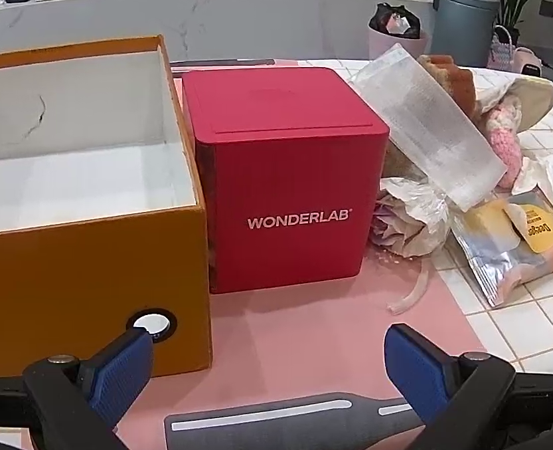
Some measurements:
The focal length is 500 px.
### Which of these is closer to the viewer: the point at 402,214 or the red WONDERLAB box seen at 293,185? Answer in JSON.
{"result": "red WONDERLAB box seen at 293,185"}

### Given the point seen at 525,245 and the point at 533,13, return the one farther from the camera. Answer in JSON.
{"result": "point at 533,13"}

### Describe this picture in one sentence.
Two gripper fingers face a tabletop holding an open brown box, a closed red box and a jumble of wrappers and other items.

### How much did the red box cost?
The photo doesn't show what the red box cost, so I can't tell.

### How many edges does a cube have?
A cube has 12 edges.

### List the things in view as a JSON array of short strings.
["open brown box with white interior", "red box", "clear and silver packet with yellow label", "crumpled wrapper", "translucent plastic piece", "pink mat", "white tiled surface", "gripper fingers with blue pads"]

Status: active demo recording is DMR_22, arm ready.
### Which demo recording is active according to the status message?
The active demo recording is DMR_22.

